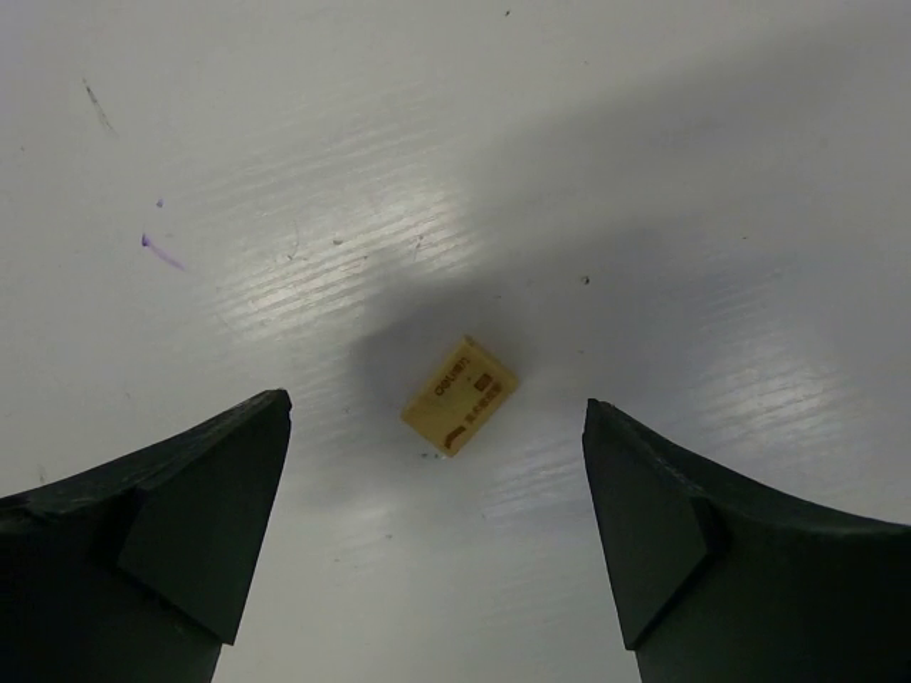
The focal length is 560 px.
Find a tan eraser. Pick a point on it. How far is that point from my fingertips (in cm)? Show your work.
Where the fingertips would meet: at (432, 409), depth: about 14.9 cm
Tan eraser: at (470, 387), depth: about 16.9 cm
Ahead = object depth - fingertip depth = 16.9 - 14.9 = 2.0 cm
Right of the fingertips: about 1.1 cm
Down from the fingertips: about -0.4 cm
Total distance = sqrt(ahead^2 + right^2 + down^2) = sqrt(2.0^2 + 1.1^2 + (-0.4)^2) = 2.3 cm
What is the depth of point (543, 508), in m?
0.19
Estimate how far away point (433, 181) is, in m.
0.17
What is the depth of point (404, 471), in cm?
19.0
